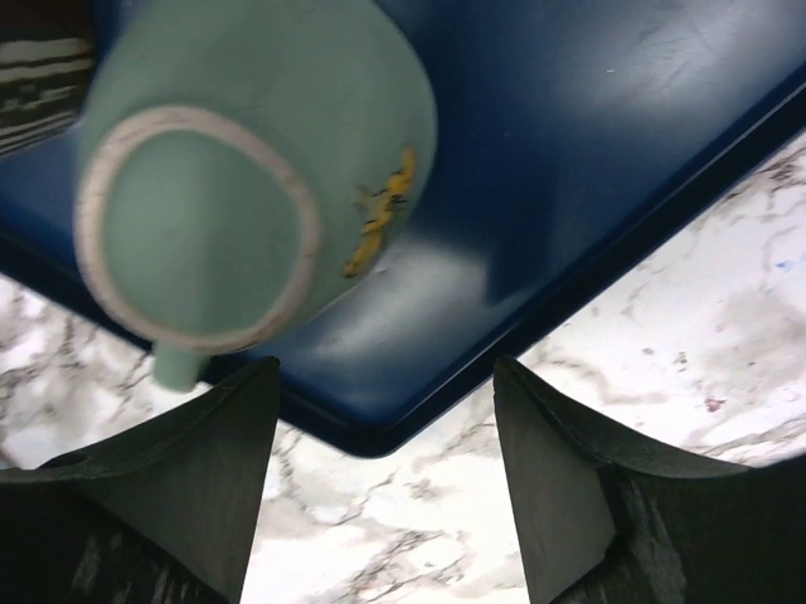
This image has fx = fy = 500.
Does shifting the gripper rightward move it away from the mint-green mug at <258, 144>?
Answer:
yep
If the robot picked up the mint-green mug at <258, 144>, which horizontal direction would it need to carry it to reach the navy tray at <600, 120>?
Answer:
right
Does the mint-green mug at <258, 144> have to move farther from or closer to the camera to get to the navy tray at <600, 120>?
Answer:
farther
